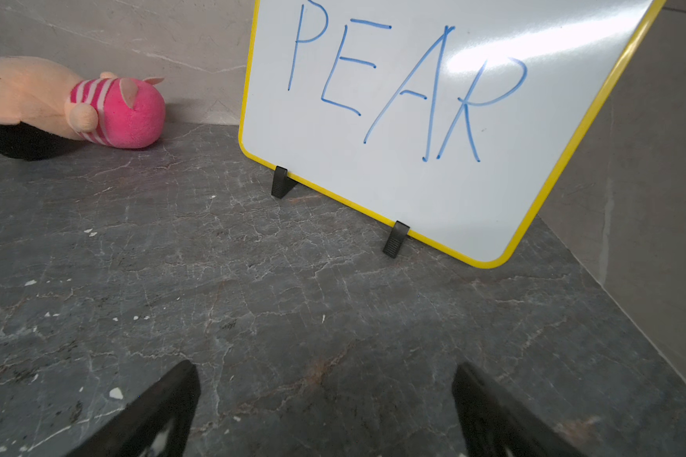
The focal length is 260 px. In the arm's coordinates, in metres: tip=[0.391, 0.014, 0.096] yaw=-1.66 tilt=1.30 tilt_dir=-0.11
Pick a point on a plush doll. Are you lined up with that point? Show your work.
Plush doll: at (34, 108)
Spot straight below the gripper: (320, 432)
Error right in the picture ≈ -0.300 m
Error up in the picture ≈ 0.227 m
Picture right, in the arm's axes = (cos(yaw), sin(yaw)) = (cos(-1.66), sin(-1.66)) = (-0.089, -0.996)
Picture up, in the arm's axes = (-sin(yaw), cos(yaw)) = (0.996, -0.089)
Move = error right · picture right + error up · picture up = -0.300 · (-0.089, -0.996) + 0.227 · (0.996, -0.089) = (0.253, 0.279) m
Goal = tip + move = (0.391, 0.014) + (0.253, 0.279) = (0.644, 0.293) m
Distance to move = √(0.253² + 0.279²) = 0.377 m
Lined up (within 0.02 m)? 0.377 ≥ 0.02, so no
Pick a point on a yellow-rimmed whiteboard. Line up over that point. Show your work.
Yellow-rimmed whiteboard: at (424, 99)
Spot straight below the gripper: (320, 432)
Error right in the picture ≈ 0.070 m
Error up in the picture ≈ 0.183 m
Picture right, in the arm's axes = (cos(yaw), sin(yaw)) = (cos(-1.66), sin(-1.66)) = (-0.089, -0.996)
Picture up, in the arm's axes = (-sin(yaw), cos(yaw)) = (0.996, -0.089)
Move = error right · picture right + error up · picture up = 0.070 · (-0.089, -0.996) + 0.183 · (0.996, -0.089) = (0.176, -0.086) m
Goal = tip + move = (0.391, 0.014) + (0.176, -0.086) = (0.567, -0.072) m
Distance to move = √(0.176² + (-0.086)²) = 0.196 m
Lined up to begin with (within 0.02 m)? 0.196 ≥ 0.02, so no
